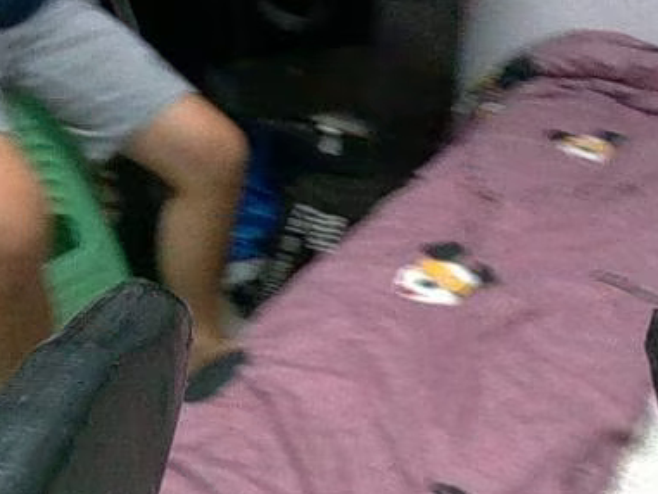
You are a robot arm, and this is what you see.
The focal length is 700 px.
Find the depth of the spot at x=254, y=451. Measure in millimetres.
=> 594 millimetres
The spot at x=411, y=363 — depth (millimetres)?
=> 685 millimetres
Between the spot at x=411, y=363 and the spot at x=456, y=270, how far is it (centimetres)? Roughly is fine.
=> 18 centimetres
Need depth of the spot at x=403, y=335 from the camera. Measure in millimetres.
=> 723 millimetres
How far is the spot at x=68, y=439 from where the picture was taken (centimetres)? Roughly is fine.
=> 6 centimetres
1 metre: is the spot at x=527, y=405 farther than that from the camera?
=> nope
